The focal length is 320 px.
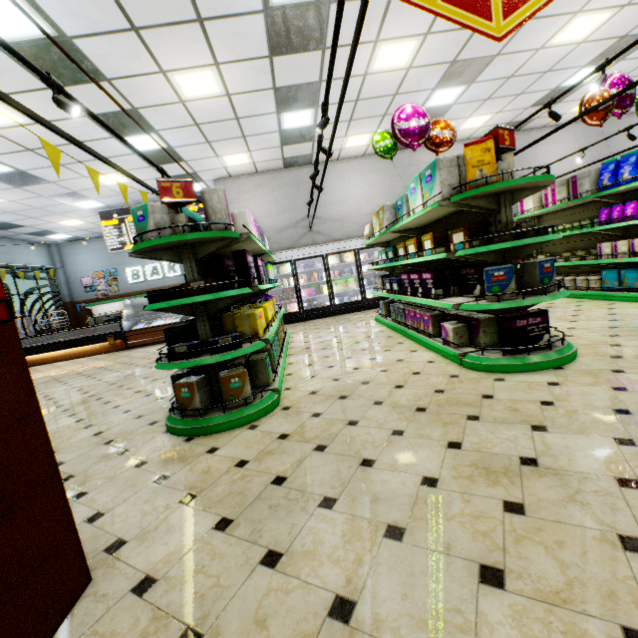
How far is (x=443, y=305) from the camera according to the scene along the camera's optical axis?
394 centimetres

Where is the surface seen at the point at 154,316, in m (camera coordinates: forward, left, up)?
(11.72, 6.06, 0.09)

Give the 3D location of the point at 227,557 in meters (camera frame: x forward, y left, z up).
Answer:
(1.63, 0.47, -1.22)

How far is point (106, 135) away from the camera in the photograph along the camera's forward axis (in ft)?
22.0

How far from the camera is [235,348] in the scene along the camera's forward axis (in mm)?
3215

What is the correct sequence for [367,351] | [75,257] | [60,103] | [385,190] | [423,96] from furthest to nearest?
[75,257], [385,190], [423,96], [367,351], [60,103]

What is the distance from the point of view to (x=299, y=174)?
10.6 metres

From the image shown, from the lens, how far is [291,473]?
7.41ft

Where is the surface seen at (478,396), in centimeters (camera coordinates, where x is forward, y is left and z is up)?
(294, -146, -71)

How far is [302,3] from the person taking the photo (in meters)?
4.35

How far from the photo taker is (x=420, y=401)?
9.98ft

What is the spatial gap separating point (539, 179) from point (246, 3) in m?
4.32

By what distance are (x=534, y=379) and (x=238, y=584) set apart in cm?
301

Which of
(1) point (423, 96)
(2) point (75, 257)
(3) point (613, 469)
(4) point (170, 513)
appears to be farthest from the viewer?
(2) point (75, 257)

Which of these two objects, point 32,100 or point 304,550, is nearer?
point 304,550

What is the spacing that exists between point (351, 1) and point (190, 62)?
2.59 meters

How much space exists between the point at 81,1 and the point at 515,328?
6279mm

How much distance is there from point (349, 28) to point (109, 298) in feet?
51.7

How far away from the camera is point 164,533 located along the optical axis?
188 cm

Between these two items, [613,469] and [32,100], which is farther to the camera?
[32,100]

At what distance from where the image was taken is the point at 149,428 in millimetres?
3555

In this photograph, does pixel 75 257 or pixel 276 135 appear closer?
pixel 276 135

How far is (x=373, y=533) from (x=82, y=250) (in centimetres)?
1867
